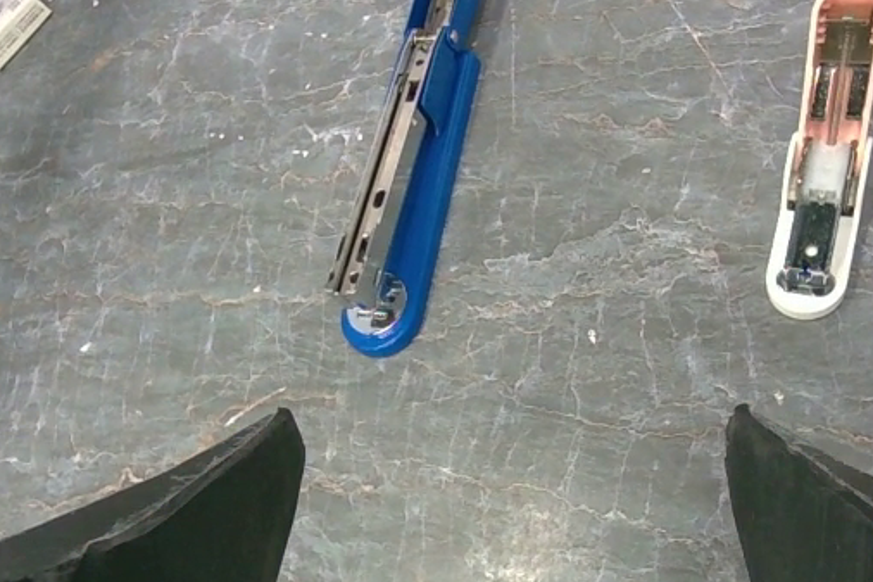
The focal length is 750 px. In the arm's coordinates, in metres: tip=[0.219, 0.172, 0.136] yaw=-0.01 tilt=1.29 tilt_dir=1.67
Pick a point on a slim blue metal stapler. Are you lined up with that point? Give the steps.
Slim blue metal stapler: pixel (383, 268)
Spot straight below the gripper: (635, 521)
Gap right in the image ≈ -0.094 m
Gap up in the image ≈ 0.103 m
Image right, in the arm's axes = (cos(yaw), sin(yaw)) = (cos(-0.01), sin(-0.01)) = (1.000, -0.010)
Image up, in the arm's axes = (-sin(yaw), cos(yaw)) = (0.010, 1.000)
Move = gap right × image right + gap up × image up = -0.094 × (1.000, -0.010) + 0.103 × (0.010, 1.000) = (-0.093, 0.104) m
Goal = tip + move = (0.219, 0.172) + (-0.093, 0.104) = (0.126, 0.276) m
Length of the move = √((-0.093)² + 0.104²) = 0.140 m
Lined up (within 0.02 m)? 0.140 ≥ 0.02, so no
